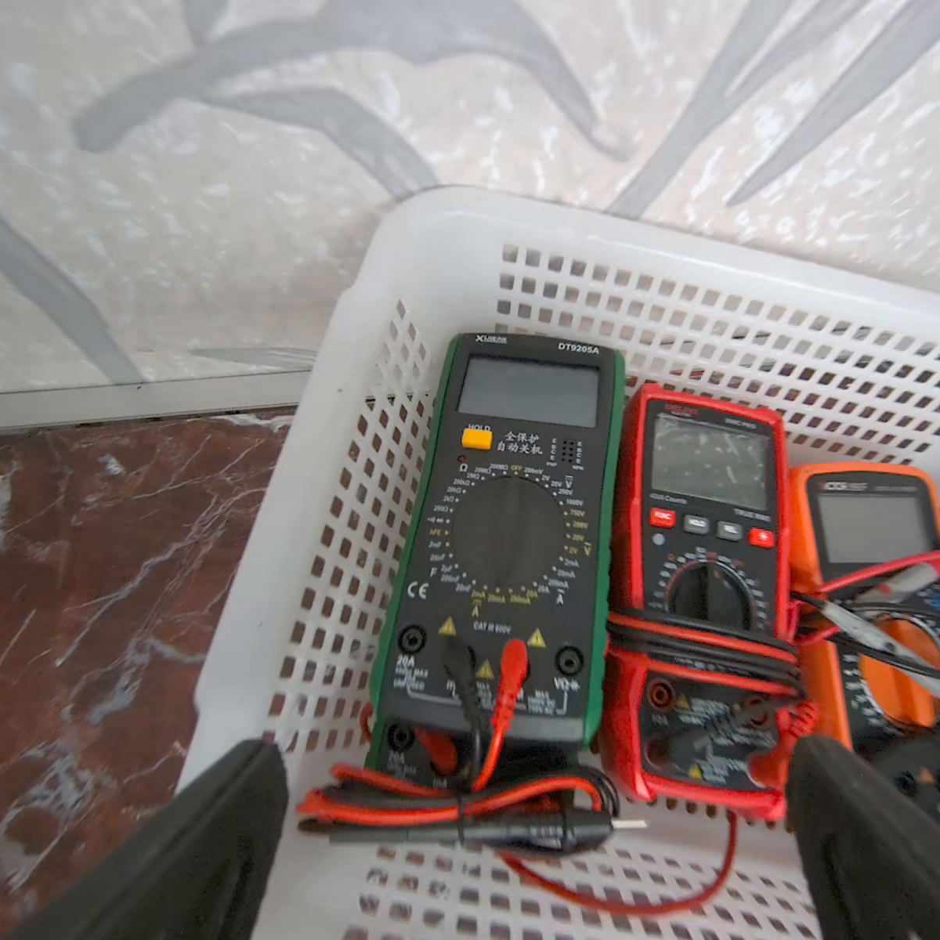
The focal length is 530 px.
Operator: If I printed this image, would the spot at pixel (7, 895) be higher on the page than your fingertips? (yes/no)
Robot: No.
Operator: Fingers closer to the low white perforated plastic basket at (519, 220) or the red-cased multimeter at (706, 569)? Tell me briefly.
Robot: The red-cased multimeter, it's closer.
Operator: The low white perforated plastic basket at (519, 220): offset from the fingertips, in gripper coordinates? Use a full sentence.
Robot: It's 0.006 metres left, 0.074 metres up and 0.187 metres forward in the gripper's frame.
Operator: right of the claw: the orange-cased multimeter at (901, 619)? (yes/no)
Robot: yes
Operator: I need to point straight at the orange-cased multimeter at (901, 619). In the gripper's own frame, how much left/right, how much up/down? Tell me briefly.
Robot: Shift 0.169 metres right and 0.081 metres down.
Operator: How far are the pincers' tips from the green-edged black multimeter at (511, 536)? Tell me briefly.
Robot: 0.113 metres in a straight line.
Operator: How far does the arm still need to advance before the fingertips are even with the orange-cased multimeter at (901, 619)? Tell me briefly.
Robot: Estimated 0.125 metres.
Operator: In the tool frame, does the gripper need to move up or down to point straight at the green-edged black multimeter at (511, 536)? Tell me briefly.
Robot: You'd move down.
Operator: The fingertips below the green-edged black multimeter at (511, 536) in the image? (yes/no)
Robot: Yes.
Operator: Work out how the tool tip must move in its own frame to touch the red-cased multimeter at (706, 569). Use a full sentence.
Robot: The gripper should go 0.075 metres right, 0.052 metres down and 0.123 metres forward.
